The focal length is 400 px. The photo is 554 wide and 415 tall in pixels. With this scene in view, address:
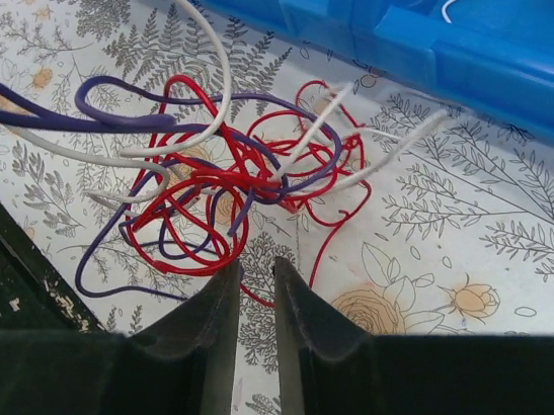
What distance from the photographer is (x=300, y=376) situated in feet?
0.205

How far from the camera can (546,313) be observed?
7.25 inches

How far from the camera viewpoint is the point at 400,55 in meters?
0.187

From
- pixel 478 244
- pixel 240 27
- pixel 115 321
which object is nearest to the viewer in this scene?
pixel 478 244

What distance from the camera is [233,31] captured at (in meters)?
0.276

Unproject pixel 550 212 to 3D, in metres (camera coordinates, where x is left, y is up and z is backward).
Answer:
(-0.130, -0.002, -0.193)

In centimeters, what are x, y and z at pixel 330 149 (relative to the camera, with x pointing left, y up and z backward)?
(-3.1, 3.4, -23.2)

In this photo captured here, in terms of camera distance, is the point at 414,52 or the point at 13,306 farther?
the point at 13,306

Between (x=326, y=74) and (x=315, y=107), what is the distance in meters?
0.022

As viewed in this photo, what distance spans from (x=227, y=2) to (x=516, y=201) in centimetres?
19.7

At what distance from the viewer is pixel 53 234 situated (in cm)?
28.5

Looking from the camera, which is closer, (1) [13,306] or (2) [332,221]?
(2) [332,221]

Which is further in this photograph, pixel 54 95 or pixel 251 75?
pixel 54 95

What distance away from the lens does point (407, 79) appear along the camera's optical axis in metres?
0.203

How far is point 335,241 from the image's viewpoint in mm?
221

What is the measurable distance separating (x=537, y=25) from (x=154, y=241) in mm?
249

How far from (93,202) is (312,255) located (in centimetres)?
16.5

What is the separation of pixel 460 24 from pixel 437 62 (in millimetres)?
66

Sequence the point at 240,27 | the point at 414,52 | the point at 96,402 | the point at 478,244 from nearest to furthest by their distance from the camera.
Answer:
the point at 96,402 < the point at 414,52 < the point at 478,244 < the point at 240,27

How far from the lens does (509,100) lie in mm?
177

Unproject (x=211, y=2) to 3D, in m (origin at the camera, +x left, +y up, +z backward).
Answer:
(0.042, 0.130, -0.253)

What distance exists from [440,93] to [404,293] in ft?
0.331

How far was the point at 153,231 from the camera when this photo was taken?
0.259 metres
